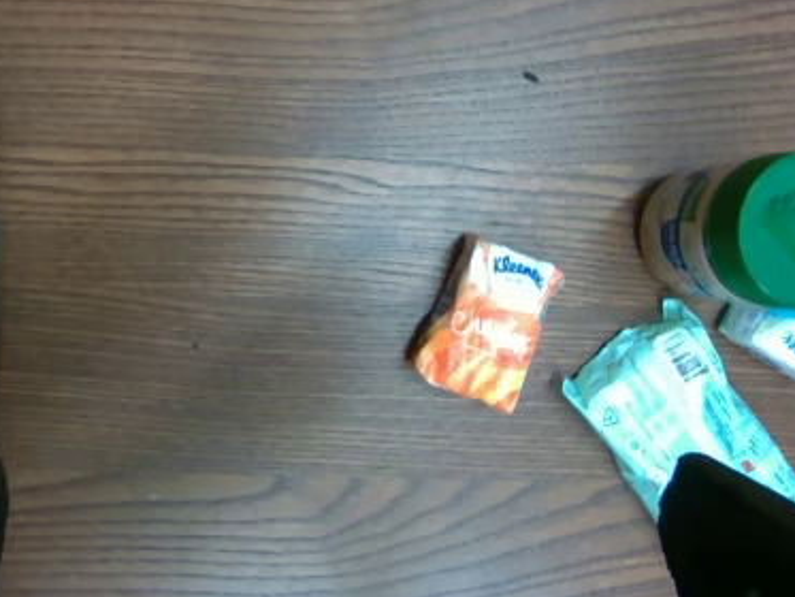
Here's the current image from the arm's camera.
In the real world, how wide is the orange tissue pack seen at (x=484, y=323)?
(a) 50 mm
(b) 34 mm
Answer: (a) 50 mm
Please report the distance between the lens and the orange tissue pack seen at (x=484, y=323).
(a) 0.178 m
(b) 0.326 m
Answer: (b) 0.326 m
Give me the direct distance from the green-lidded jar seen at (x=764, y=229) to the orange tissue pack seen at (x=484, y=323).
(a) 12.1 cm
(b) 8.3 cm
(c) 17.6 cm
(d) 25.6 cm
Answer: (a) 12.1 cm
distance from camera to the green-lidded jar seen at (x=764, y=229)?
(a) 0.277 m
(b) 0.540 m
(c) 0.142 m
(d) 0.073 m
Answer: (a) 0.277 m
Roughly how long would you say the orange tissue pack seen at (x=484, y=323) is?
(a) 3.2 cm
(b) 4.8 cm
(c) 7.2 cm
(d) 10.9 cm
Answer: (c) 7.2 cm
